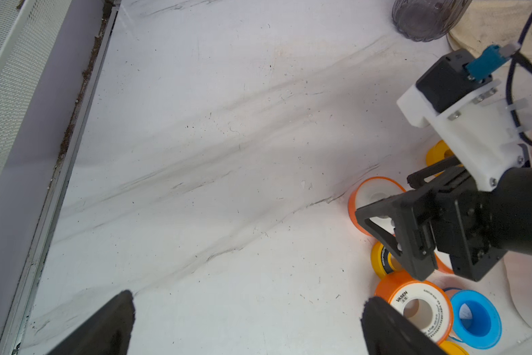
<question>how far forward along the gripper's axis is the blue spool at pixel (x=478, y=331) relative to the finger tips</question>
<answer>Along the gripper's pointing direction, the blue spool at pixel (x=478, y=331) lies ahead of the fingertips by 9.0 centimeters.</answer>
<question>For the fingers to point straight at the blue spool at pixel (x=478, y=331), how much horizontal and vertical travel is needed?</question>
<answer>Depth aside, aligning with the blue spool at pixel (x=478, y=331) needs a move of 24.4 centimeters right and 16.3 centimeters down.</answer>
